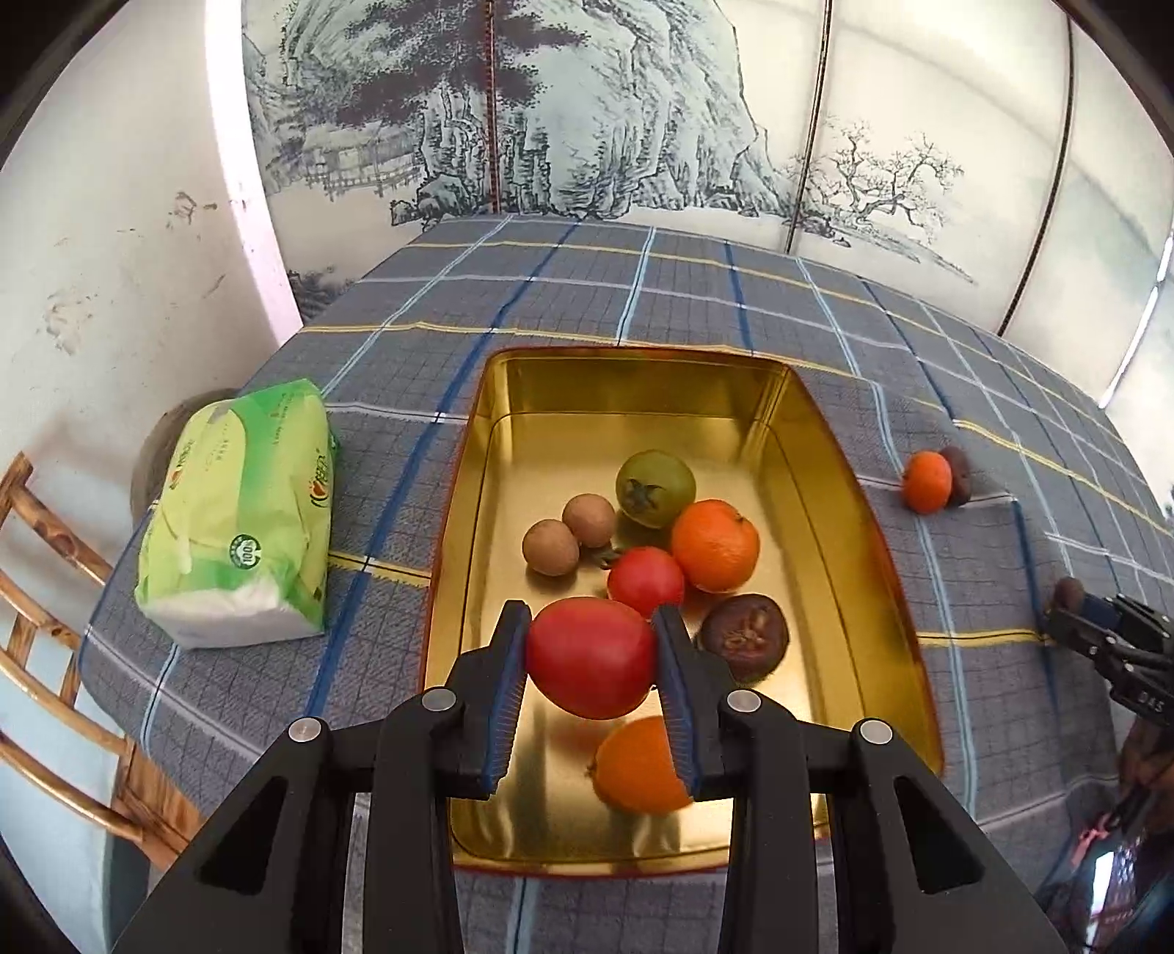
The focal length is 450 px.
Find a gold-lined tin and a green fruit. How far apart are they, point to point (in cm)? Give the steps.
Gold-lined tin: pixel (829, 456), depth ≈ 20.3 cm
Green fruit: pixel (654, 487), depth ≈ 19.9 cm
Difference in the image plane ≈ 9.3 cm
Depth difference = 20.3 − 19.9 = 0.4 cm
Distance = √(difference in the image plane² + depth difference²) = √(9.3² + 0.4²) = 9.3 cm
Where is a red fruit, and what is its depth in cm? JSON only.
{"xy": [591, 654], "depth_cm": 9.9}
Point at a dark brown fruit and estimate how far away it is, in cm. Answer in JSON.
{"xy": [743, 637], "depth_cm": 16.3}
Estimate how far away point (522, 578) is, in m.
0.202
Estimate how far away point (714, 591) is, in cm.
18.2
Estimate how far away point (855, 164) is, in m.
0.477
